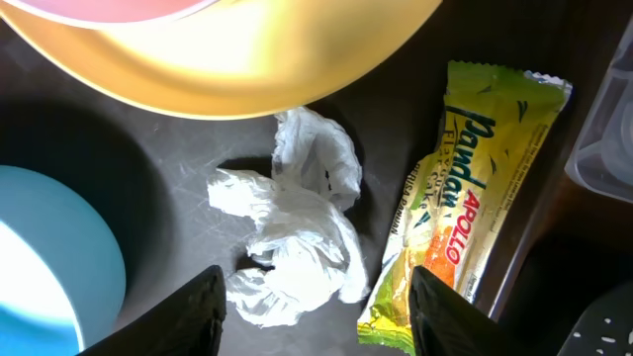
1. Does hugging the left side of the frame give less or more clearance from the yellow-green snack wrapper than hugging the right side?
more
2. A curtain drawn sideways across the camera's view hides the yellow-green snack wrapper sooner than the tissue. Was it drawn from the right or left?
right
